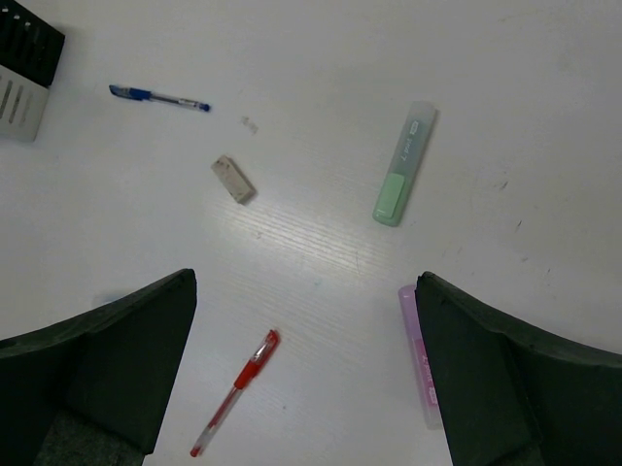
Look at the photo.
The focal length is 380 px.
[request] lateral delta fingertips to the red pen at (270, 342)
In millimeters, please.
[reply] 42 millimeters to the left.
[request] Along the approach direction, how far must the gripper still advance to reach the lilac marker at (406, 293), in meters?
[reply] 0.090 meters.
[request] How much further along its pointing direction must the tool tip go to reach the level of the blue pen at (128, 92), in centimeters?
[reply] 34.3 centimeters.
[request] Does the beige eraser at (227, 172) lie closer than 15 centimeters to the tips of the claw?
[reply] Nope.
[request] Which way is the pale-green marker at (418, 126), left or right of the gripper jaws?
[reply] Right.
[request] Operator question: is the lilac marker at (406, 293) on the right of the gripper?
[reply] Yep.
